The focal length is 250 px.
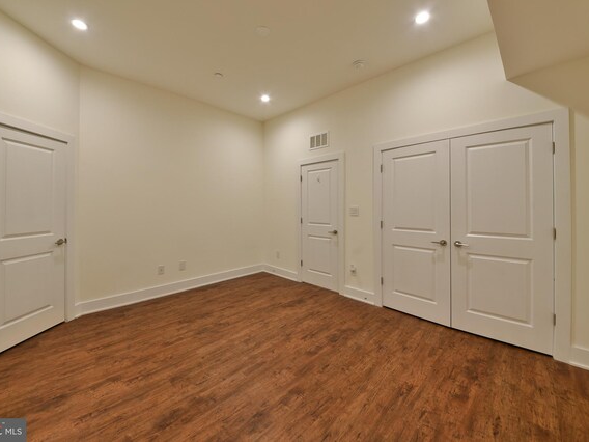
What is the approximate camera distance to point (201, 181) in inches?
168

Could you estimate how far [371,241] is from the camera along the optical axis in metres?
3.54

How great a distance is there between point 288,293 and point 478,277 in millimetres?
2448

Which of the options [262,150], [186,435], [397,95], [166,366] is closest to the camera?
[186,435]

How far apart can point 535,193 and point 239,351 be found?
3.13m

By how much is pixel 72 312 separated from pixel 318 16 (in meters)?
4.27

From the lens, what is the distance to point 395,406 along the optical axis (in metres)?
1.72

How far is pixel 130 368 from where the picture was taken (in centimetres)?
206

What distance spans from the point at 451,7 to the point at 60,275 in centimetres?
489

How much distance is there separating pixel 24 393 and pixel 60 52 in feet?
11.4

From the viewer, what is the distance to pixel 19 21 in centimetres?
233

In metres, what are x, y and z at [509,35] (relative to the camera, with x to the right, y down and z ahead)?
(1.63, -1.41, 1.95)

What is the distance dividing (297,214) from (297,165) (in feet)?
2.91

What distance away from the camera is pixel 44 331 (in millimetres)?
2634

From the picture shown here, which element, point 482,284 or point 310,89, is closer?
point 482,284

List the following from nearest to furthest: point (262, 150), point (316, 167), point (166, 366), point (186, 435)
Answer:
1. point (186, 435)
2. point (166, 366)
3. point (316, 167)
4. point (262, 150)

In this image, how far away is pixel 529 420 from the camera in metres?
1.64

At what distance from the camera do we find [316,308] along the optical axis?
3344 mm

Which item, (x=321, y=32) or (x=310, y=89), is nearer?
(x=321, y=32)

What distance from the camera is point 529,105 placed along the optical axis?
2398mm

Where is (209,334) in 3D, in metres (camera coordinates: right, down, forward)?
(-0.92, 1.23, 2.65)

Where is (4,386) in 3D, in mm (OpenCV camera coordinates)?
(-2197, 1253, 1805)

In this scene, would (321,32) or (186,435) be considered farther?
(321,32)
